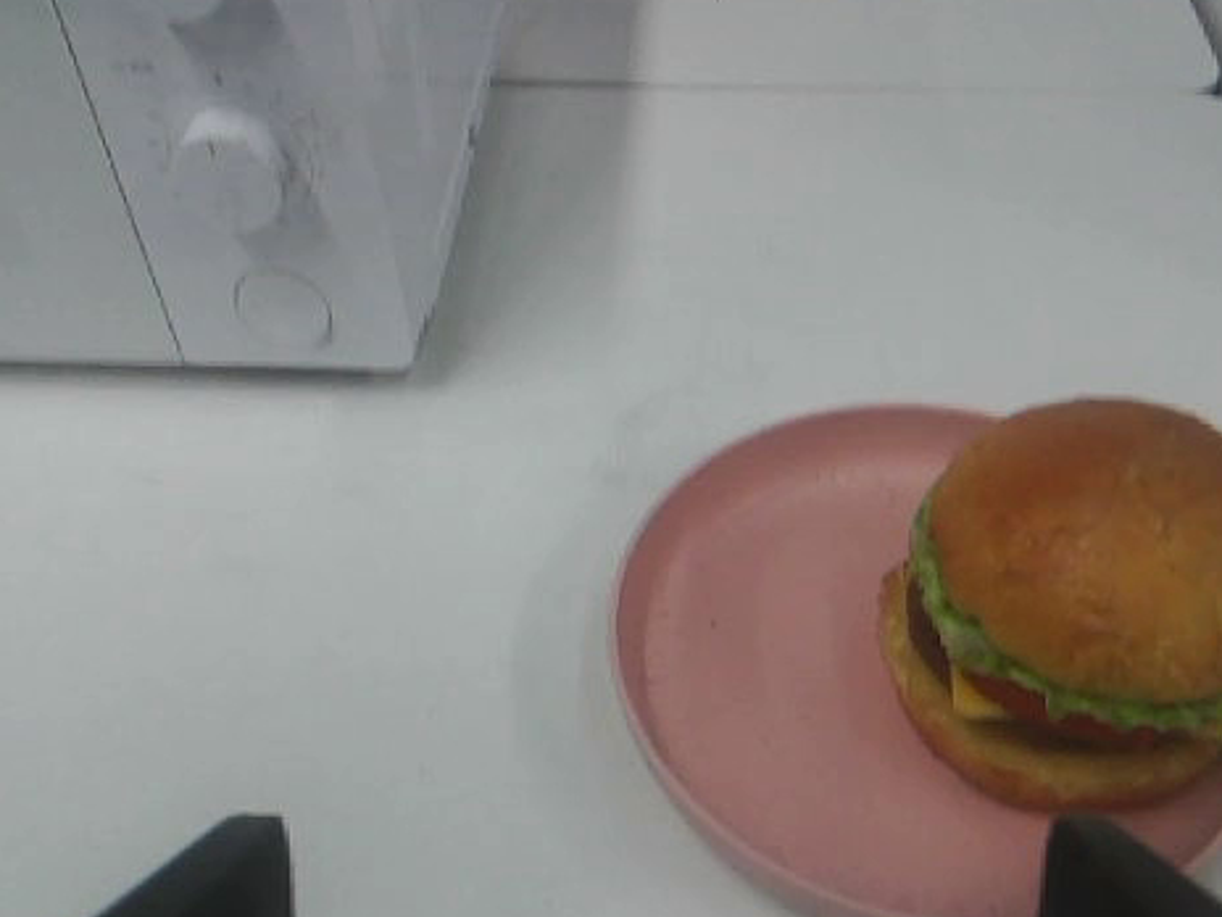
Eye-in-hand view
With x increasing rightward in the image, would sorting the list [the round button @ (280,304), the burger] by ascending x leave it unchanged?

yes

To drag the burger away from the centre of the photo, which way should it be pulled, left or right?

right

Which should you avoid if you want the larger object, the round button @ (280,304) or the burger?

the round button

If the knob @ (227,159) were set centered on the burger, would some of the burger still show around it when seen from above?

yes

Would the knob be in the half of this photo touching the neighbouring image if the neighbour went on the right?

no

